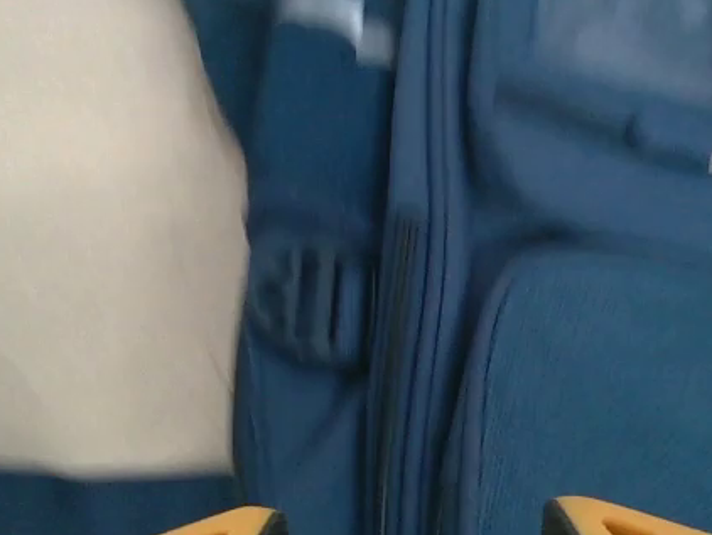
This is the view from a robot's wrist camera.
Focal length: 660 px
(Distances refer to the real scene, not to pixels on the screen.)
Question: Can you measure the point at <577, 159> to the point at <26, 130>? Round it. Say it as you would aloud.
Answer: eight inches

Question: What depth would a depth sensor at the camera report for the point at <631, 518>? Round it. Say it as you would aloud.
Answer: three inches

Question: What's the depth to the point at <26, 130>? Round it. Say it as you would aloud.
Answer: ten inches

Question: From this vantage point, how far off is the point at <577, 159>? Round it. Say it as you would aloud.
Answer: eight inches

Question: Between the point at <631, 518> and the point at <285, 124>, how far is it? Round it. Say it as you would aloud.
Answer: six inches

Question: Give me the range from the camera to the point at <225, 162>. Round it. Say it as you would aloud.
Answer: ten inches

